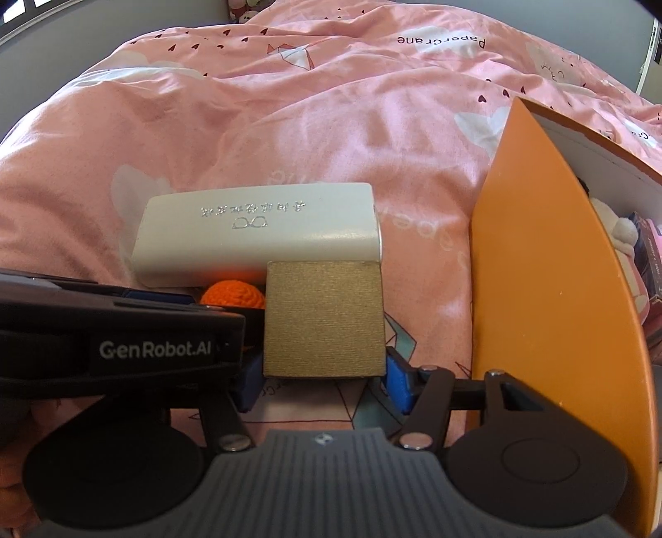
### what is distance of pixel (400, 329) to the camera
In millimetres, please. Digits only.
175

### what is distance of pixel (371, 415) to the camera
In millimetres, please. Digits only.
155

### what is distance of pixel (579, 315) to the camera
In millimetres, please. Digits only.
69

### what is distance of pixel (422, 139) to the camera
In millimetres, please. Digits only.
246

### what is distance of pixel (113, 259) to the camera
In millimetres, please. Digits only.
154

